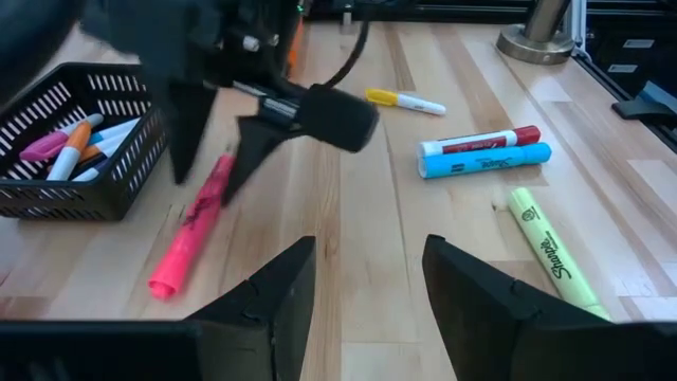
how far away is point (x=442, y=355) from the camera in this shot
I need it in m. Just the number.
0.190

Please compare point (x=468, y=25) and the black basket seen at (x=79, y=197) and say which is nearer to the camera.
black basket seen at (x=79, y=197)

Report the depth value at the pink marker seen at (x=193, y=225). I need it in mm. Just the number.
232

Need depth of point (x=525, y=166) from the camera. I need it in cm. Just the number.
30.3

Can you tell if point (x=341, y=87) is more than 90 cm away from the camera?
no

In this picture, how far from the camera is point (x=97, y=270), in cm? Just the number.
22.1

